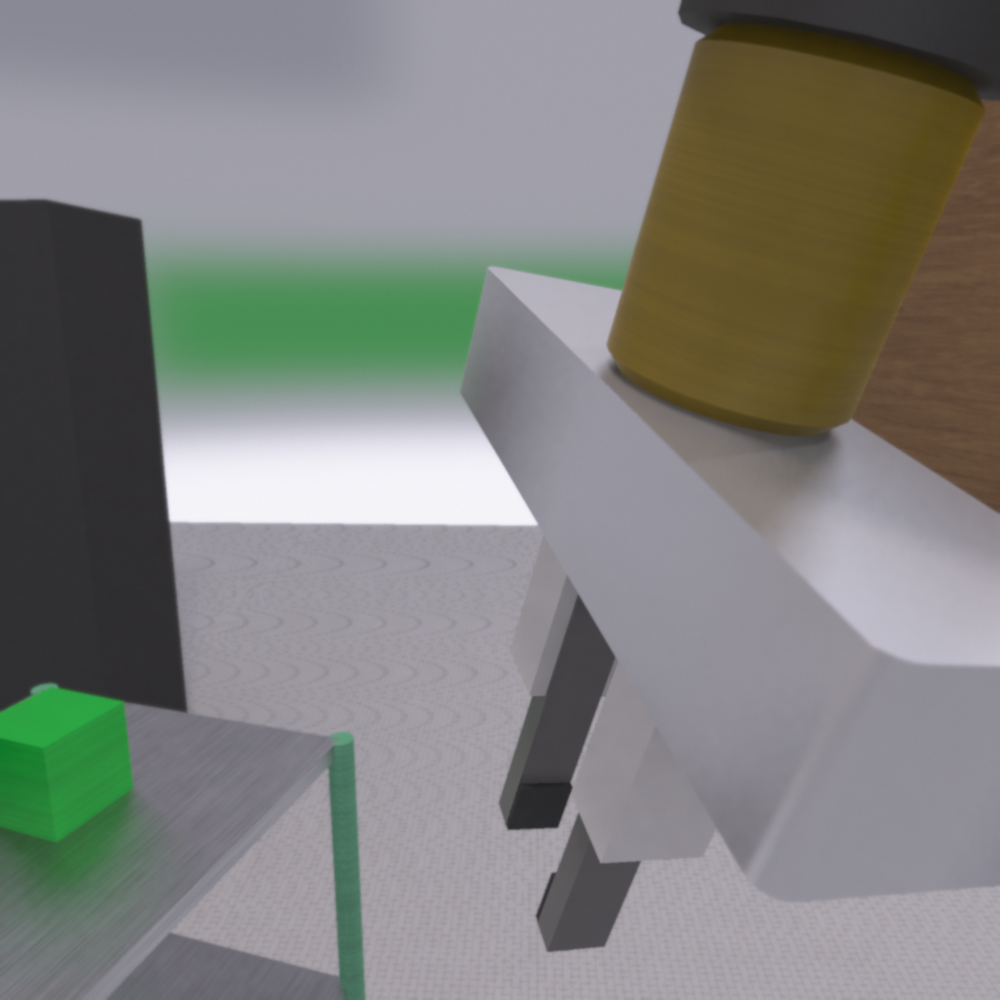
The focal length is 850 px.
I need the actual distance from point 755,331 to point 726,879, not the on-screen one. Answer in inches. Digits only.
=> 75.0
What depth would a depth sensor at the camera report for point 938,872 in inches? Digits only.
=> 3.9
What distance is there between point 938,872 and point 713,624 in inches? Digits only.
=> 1.5
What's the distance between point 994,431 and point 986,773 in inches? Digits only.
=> 187.5
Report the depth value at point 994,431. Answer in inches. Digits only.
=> 165.0
